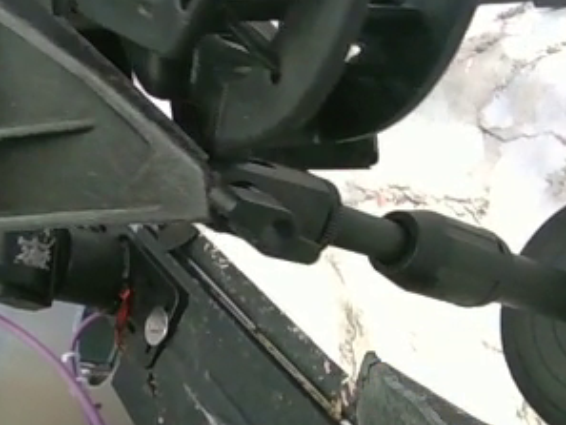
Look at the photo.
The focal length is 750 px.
depth at the spot at (122, 353):
0.605 metres
the spot at (530, 370) / the spot at (122, 353) distance:
0.369 metres
d(the spot at (443, 117), the spot at (210, 342)):
0.223 metres
viewer distance to the spot at (31, 4):
0.172 metres
